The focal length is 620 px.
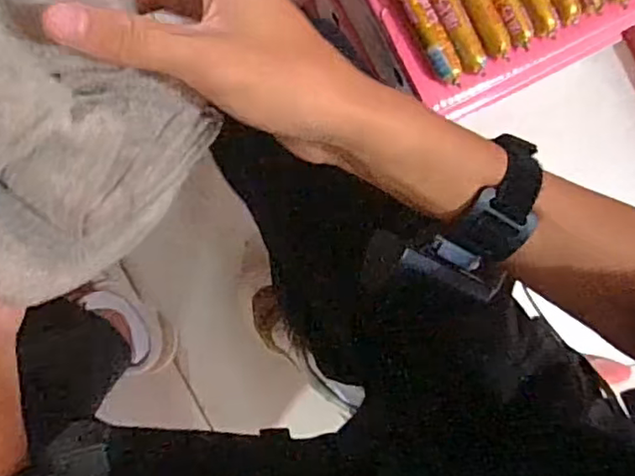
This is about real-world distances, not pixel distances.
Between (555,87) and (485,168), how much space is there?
2.438 ft

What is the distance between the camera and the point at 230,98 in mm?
254

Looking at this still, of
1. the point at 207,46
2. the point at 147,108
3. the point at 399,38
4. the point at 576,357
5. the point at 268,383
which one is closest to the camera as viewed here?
the point at 207,46

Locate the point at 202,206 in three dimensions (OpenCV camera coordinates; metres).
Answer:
(-0.152, -0.046, 0.873)

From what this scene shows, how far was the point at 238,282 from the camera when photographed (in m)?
0.89

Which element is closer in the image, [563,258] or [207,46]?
[207,46]

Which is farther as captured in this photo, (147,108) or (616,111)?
(616,111)

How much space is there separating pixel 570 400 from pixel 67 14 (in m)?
0.40

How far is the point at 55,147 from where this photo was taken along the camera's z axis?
0.26 meters

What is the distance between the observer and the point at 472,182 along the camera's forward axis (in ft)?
0.95

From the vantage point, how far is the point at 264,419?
0.89 m

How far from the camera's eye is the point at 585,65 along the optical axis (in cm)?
90.1

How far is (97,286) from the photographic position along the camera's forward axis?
80.2 centimetres

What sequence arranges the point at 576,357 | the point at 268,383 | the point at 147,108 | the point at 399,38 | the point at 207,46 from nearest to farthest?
1. the point at 207,46
2. the point at 147,108
3. the point at 576,357
4. the point at 399,38
5. the point at 268,383

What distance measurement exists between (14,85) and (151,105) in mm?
55

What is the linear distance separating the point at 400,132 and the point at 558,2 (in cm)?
32.7

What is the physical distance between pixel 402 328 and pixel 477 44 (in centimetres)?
24.9

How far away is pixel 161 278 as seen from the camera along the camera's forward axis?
88.2 centimetres

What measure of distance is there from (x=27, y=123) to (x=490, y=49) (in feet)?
1.27

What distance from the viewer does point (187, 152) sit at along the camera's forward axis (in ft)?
1.01

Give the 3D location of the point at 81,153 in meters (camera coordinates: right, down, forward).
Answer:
(-0.093, -0.035, 0.262)

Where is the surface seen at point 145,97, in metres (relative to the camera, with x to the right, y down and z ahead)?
(-0.074, -0.063, 0.284)
